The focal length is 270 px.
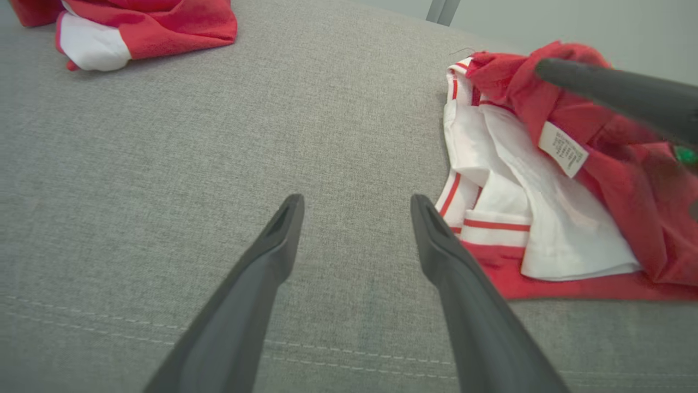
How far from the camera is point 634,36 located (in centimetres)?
66.0

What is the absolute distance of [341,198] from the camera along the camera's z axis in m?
0.162

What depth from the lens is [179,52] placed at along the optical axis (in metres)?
0.204

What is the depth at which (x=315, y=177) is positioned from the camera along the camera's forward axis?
0.166 meters

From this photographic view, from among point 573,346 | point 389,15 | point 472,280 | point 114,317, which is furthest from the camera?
point 389,15

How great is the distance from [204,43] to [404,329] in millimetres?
252

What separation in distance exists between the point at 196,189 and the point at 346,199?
8.6 centimetres

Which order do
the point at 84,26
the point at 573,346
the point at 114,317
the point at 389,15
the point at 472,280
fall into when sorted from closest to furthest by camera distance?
the point at 472,280 < the point at 114,317 < the point at 573,346 < the point at 84,26 < the point at 389,15

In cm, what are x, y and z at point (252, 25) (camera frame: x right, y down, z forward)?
(-9.6, -16.4, 26.1)

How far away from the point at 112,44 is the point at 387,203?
0.215 m

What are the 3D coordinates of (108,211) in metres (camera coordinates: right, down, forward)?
(-0.126, 0.012, 0.135)

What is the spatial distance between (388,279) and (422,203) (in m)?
0.065

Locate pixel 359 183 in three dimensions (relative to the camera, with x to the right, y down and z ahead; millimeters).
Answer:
(8, -3, 169)

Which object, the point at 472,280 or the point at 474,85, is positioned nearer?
the point at 472,280

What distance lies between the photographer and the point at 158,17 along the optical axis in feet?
0.630

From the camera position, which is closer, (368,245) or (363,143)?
(368,245)

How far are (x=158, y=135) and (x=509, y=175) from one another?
0.220 metres

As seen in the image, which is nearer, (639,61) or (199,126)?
(199,126)

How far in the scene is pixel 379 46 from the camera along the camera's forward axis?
27.9cm

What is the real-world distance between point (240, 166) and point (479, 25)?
0.799 meters

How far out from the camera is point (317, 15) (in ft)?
1.008

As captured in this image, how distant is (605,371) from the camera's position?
0.462ft

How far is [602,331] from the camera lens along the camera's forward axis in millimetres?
151
